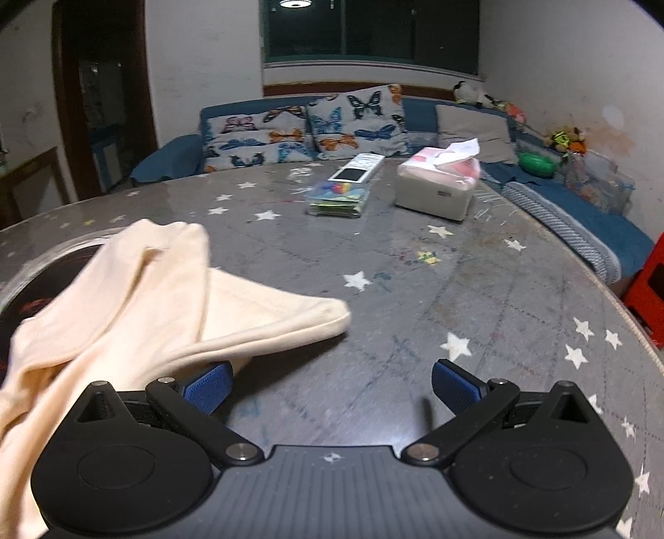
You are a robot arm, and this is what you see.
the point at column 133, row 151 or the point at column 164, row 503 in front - the point at column 164, row 503
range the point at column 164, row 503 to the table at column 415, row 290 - 22 centimeters
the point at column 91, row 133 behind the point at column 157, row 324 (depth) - 186 centimeters
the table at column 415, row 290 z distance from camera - 24 centimeters
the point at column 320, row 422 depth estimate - 15 centimeters
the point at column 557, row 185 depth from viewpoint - 143 centimeters
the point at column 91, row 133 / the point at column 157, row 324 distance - 329 centimeters
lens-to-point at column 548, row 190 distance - 133 centimeters
